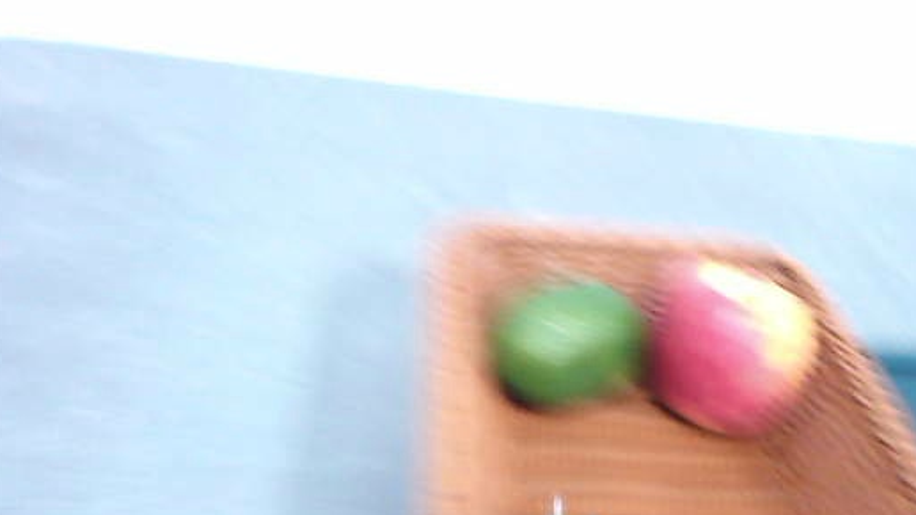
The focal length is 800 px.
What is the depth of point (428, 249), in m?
0.50
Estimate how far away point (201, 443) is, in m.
0.35
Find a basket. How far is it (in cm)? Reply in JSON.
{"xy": [645, 480], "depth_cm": 36.0}
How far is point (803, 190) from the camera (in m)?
0.66
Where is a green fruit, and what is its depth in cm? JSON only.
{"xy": [565, 341], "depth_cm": 35.2}
